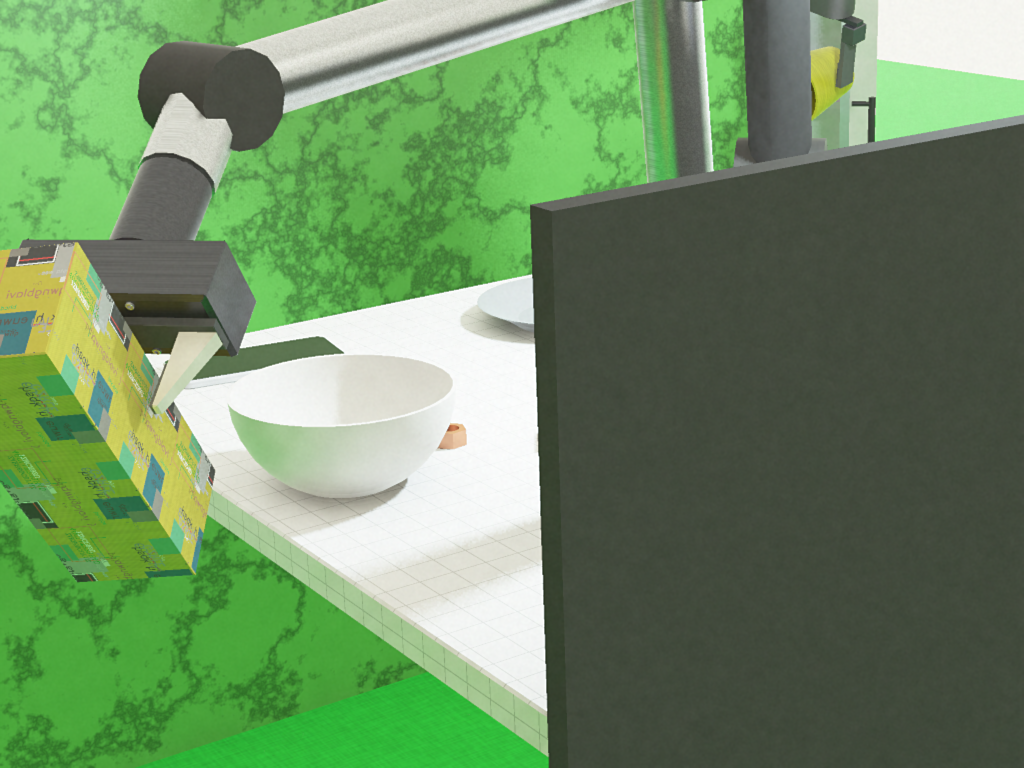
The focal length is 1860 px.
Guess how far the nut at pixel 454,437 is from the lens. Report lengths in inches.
58.9 inches
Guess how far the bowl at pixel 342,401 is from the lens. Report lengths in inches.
59.1 inches
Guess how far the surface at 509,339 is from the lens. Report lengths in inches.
70.3 inches
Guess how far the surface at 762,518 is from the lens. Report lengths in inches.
42.6 inches
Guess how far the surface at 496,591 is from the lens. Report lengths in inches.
48.7 inches
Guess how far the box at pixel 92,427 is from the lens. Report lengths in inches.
36.7 inches
